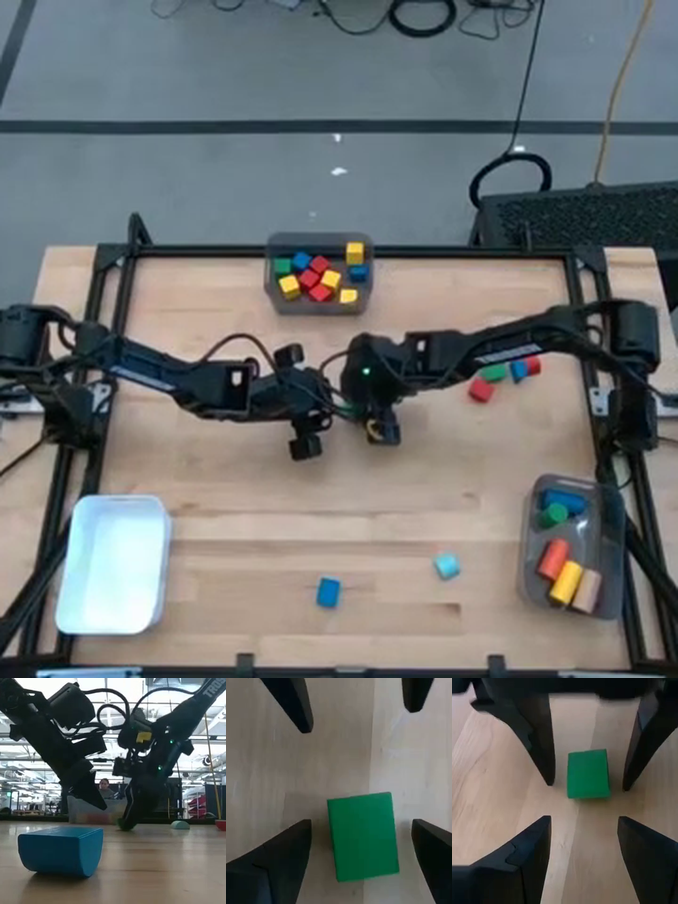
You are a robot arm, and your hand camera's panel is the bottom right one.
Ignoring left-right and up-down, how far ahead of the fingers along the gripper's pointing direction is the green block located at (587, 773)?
1.7 inches.

